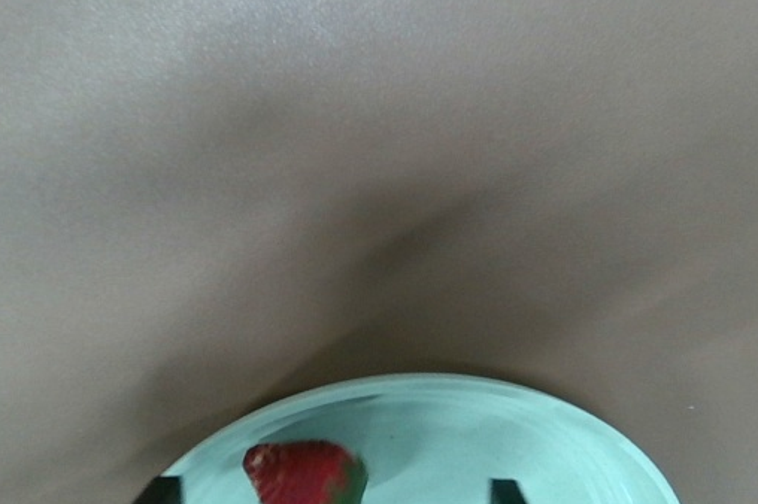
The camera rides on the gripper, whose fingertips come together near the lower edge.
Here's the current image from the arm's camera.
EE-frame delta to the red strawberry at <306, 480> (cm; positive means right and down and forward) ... (-1, 0, 0)
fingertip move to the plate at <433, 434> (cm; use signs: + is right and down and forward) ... (3, -1, 2)
